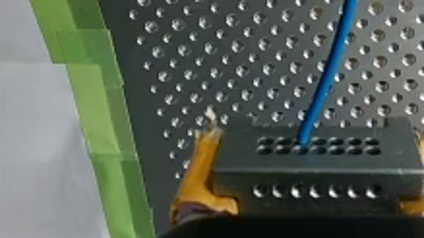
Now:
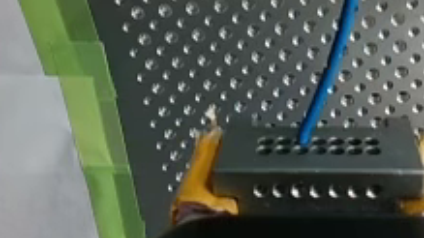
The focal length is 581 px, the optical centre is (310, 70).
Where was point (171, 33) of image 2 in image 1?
[177, 21]
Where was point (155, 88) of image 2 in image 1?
[162, 76]
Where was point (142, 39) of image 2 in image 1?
[149, 27]
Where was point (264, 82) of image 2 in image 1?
[270, 70]
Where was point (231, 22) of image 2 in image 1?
[237, 9]
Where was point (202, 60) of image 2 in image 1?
[209, 48]
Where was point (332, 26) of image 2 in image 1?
[338, 13]
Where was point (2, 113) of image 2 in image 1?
[10, 101]
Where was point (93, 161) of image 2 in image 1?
[101, 149]
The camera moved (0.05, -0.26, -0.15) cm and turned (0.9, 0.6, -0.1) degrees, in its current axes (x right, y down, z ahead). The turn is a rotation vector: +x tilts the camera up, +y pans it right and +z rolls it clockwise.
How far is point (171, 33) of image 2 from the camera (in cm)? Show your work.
Same point in image 1: (177, 21)
Lens distortion: small
Without the rotation = (177, 21) rotated by (-0.9, -0.6, 0.1) degrees = (171, 30)
Disparity in y = 30 - 33 = -3 px, too small to triangulate
Depth by eye: about 41.8 cm
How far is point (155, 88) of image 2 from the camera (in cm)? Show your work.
Same point in image 1: (162, 76)
Lens distortion: small
Without the rotation = (162, 76) rotated by (-0.9, -0.6, 0.1) degrees = (155, 85)
Disparity in y = 85 - 88 = -3 px, too small to triangulate
Depth by eye: about 43.8 cm
